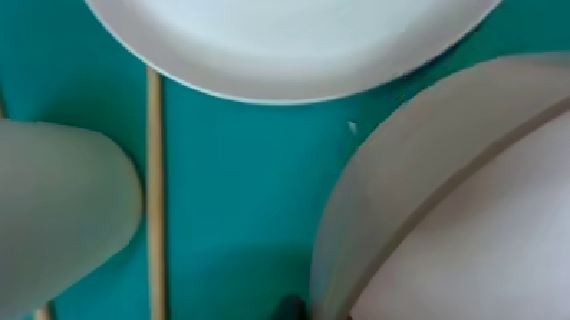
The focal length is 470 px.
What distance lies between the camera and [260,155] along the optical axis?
0.607 ft

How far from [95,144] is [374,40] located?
11.4 cm

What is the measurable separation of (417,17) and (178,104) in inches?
3.91

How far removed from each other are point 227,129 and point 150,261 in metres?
0.066

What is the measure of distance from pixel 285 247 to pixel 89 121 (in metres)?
0.101

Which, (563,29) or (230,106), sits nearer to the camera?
(563,29)

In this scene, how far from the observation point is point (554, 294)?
0.426 ft

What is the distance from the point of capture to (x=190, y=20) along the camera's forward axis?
0.594 ft

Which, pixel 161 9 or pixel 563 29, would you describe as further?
pixel 161 9

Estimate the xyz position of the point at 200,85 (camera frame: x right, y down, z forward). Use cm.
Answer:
(-3.0, -2.7, 16.9)

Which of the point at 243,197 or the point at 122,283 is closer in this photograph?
the point at 243,197

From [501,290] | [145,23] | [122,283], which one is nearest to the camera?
[501,290]

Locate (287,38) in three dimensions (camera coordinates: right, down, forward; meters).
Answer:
(0.001, -0.045, 0.171)

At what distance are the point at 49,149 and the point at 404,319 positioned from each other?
0.406 ft

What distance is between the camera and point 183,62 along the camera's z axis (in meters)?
0.175

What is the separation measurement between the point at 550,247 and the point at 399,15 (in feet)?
0.287

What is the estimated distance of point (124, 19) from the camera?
180 millimetres

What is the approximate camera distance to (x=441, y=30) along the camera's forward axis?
14.7 cm

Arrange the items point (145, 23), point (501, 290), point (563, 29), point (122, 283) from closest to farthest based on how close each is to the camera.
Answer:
point (501, 290) < point (563, 29) < point (145, 23) < point (122, 283)

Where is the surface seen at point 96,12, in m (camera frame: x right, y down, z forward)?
(-0.071, -0.056, 0.178)

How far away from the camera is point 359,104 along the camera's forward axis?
0.172 meters

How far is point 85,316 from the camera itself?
0.710 ft

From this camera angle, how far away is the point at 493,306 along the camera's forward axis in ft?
0.431
